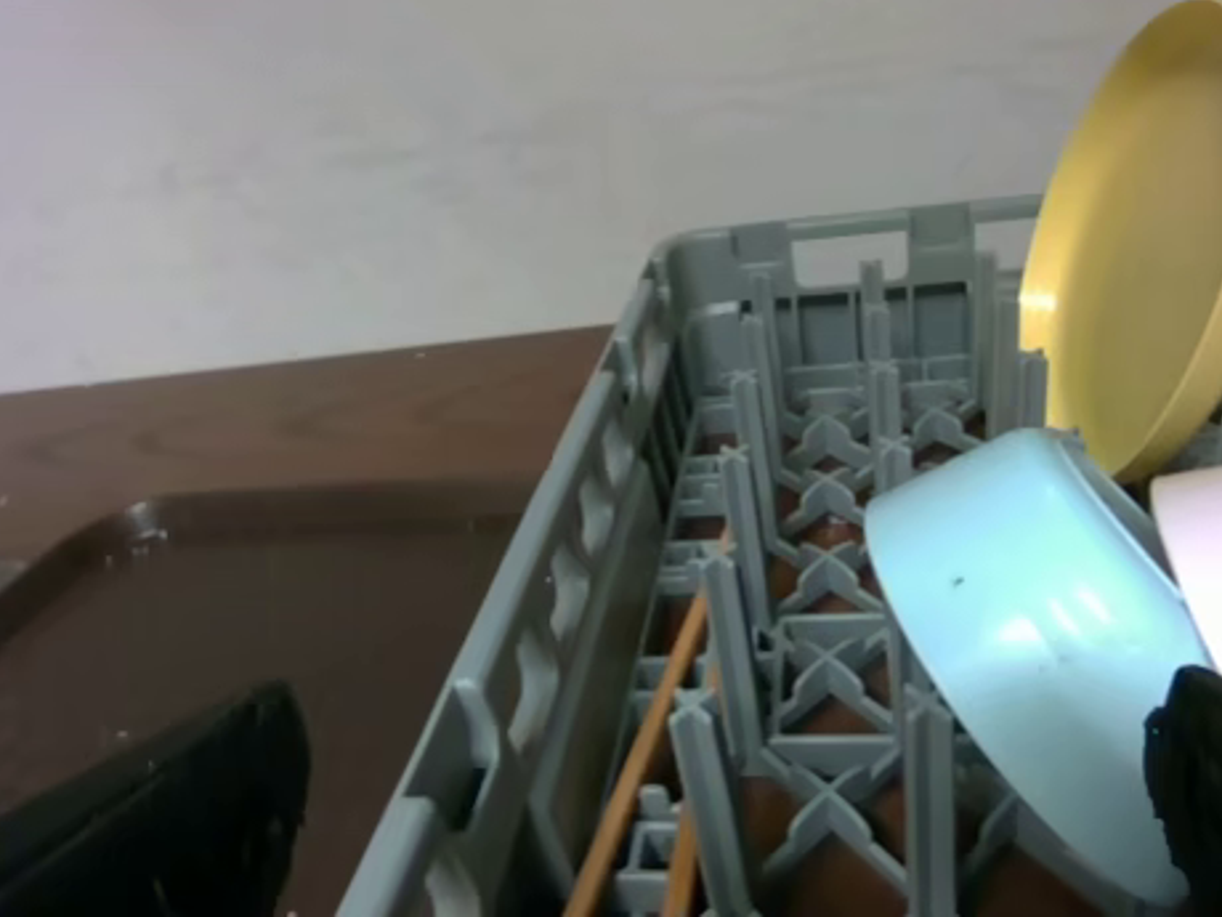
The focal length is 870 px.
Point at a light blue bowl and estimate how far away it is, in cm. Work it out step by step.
Position in the image: (1016, 543)
Edge pixels: (967, 730), (1188, 620)
Span in pixels = √((1188 − 967)² + (730 − 620)²) = 247 px
Real span ≈ 5.0 cm
Distance from the camera = focal length × real span ÷ span in pixels = 870 × 5.0 ÷ 247 = 17.6 cm
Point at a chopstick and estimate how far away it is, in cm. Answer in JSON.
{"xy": [649, 745], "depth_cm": 27.1}
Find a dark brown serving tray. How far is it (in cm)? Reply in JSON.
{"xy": [211, 594], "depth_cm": 40.5}
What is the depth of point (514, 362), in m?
0.58
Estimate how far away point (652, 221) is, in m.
0.57
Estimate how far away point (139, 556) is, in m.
0.44
